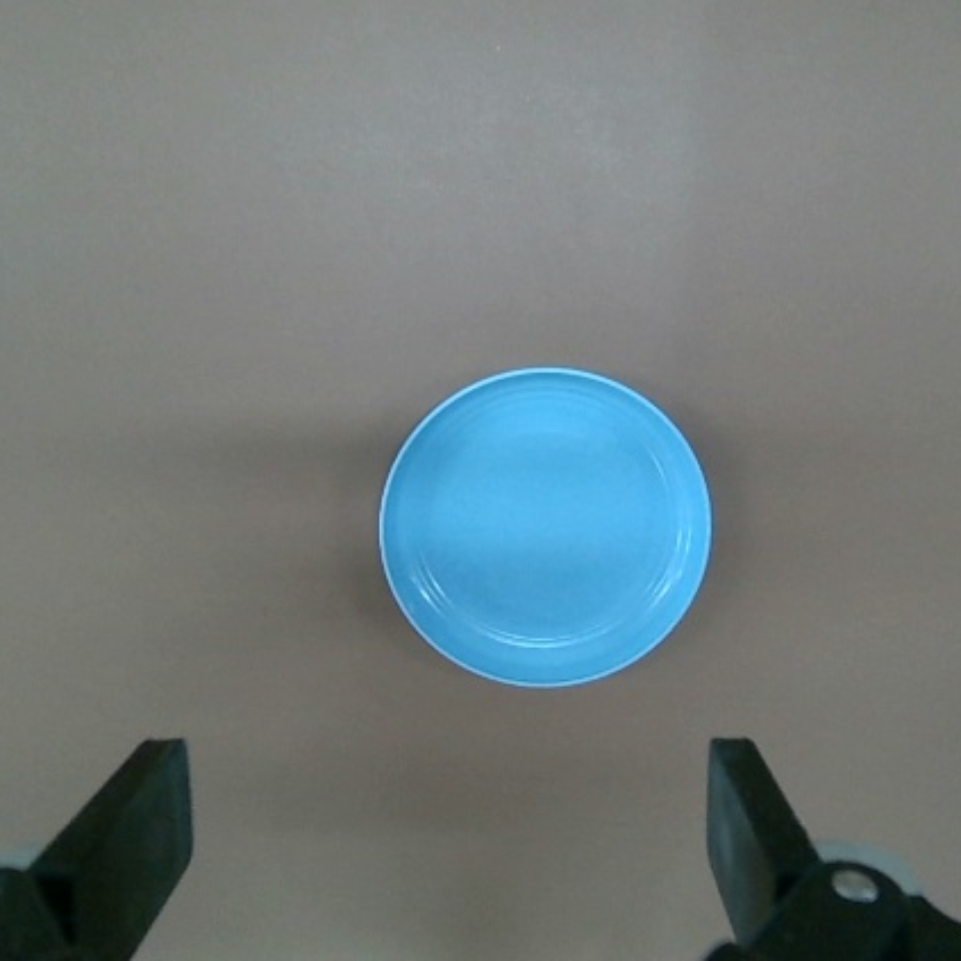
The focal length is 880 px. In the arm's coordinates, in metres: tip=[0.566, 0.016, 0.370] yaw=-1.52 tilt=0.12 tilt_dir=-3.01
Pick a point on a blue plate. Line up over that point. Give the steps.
Blue plate: pixel (548, 507)
Spot straight below the gripper: (482, 405)
Offset right in the image ≈ 0.038 m
Offset up in the image ≈ -0.065 m
Image right, in the arm's axes = (cos(yaw), sin(yaw)) = (cos(-1.52), sin(-1.52)) = (0.051, -0.999)
Image up, in the arm's axes = (-sin(yaw), cos(yaw)) = (0.999, 0.051)
Move = offset right × image right + offset up × image up = 0.038 × (0.051, -0.999) + (-0.065) × (0.999, 0.051) = (-0.063, -0.041) m
Target = tip + move = (0.566, 0.016) + (-0.063, -0.041) = (0.503, -0.025) m
Distance to move = √((-0.063)² + (-0.041)²) = 0.075 m
Lined up already (within 0.02 m)? 0.075 ≥ 0.02, so no
